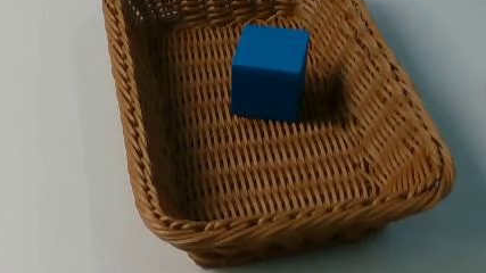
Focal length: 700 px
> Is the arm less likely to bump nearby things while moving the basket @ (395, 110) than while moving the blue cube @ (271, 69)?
no
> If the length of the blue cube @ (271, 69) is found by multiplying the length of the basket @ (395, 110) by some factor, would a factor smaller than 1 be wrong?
no
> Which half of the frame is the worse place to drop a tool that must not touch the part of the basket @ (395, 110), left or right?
right
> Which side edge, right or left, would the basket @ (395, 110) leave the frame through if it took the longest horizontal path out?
left
